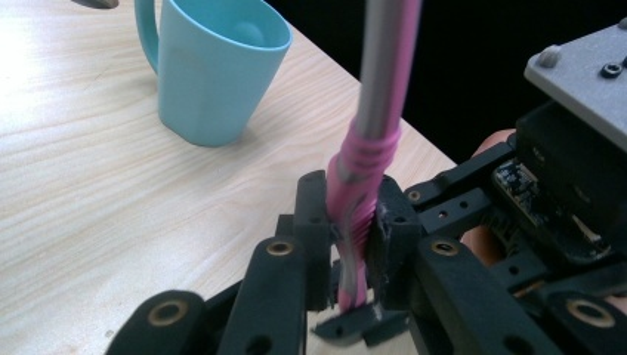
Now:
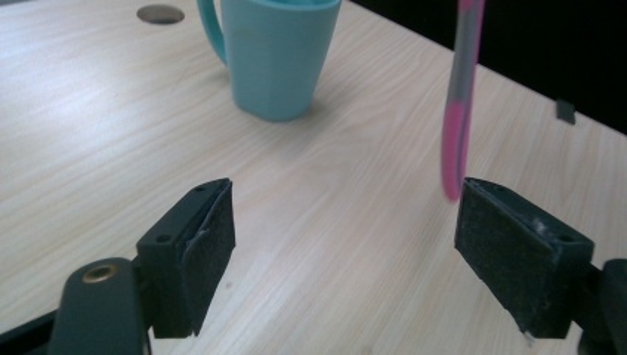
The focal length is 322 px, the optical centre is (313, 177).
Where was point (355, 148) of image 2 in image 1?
[279, 187]
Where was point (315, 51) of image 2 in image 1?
[255, 87]
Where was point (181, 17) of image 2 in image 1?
[114, 3]
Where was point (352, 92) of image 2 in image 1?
[286, 127]
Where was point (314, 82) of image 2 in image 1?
[249, 114]
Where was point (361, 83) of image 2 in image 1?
[296, 119]
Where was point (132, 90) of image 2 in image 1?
[31, 77]
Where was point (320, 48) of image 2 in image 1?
[260, 85]
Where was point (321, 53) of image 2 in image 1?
[261, 90]
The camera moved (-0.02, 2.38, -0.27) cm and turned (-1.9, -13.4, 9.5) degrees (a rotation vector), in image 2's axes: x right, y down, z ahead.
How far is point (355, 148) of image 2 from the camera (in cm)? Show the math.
Same point in image 1: (279, 187)
Lens distortion: small
With the camera's turn undone = (279, 187) rotated by (1.9, 13.4, -9.5) degrees = (356, 176)
Parallax in y = 176 − 148 = 28 px
Pixels from centre = 176 − 177 = -1 px
Depth = (focal length × move down − pixels from centre × move ahead) / parallax = (322 × 2.38 − (-1) × (-0.27)) / 28 = (766.36 − 0.27) / 28 = 766.09 / 28 = 27.4 cm
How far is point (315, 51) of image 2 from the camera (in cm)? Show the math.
Same point in image 1: (255, 87)
Lens distortion: small
With the camera's turn undone = (255, 87) rotated by (1.9, 13.4, -9.5) degrees = (316, 82)
Parallax in y = 82 − 51 = 31 px
Pixels from centre = 82 − 177 = -95 px
Depth = (focal length × move down − pixels from centre × move ahead) / parallax = (322 × 2.38 − (-95) × (-0.27)) / 31 = (766.36 − 25.65) / 31 = 740.71 / 31 = 23.9 cm
